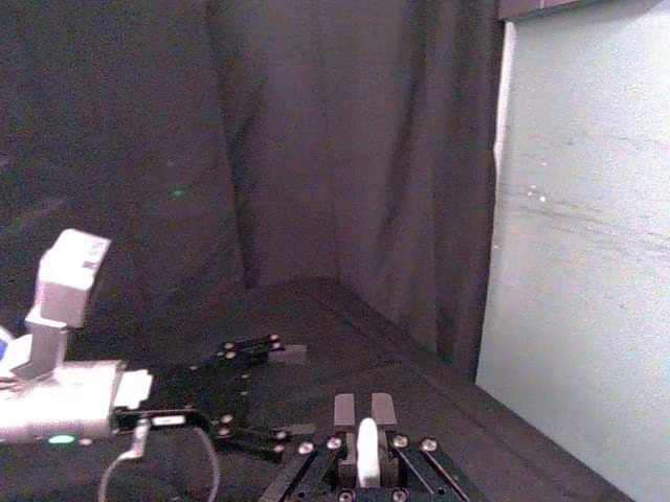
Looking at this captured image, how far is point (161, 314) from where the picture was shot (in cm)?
70.6

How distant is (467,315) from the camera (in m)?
0.834

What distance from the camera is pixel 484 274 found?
0.807m

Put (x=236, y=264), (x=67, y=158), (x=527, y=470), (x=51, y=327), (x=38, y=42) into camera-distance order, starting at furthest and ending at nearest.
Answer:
1. (x=236, y=264)
2. (x=67, y=158)
3. (x=38, y=42)
4. (x=527, y=470)
5. (x=51, y=327)

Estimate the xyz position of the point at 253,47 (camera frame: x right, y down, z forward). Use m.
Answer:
(-0.126, -0.319, 0.640)

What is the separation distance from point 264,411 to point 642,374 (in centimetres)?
55.8

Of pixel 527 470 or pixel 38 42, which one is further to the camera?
pixel 38 42

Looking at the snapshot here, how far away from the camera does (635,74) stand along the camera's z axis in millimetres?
547

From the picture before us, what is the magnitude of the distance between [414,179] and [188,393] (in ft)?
1.864

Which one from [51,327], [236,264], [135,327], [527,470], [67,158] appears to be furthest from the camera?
[236,264]

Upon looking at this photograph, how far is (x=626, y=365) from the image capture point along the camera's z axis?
0.628 metres

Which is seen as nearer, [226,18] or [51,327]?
[51,327]

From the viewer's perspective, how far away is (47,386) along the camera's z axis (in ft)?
0.941

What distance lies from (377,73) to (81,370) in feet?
1.983

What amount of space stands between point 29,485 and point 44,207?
389 millimetres

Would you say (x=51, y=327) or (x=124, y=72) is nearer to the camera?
(x=51, y=327)

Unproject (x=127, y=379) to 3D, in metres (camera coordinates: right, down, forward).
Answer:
(-0.161, 0.099, 0.317)

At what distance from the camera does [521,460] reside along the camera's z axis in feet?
1.381

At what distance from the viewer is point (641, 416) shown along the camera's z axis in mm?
624

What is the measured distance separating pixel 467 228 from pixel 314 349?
385 millimetres

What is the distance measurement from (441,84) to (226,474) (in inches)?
25.76

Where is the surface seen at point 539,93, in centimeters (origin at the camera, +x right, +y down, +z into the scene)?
(33.5, -25.9, 66.8)

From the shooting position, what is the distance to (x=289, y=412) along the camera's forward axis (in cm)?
47.9
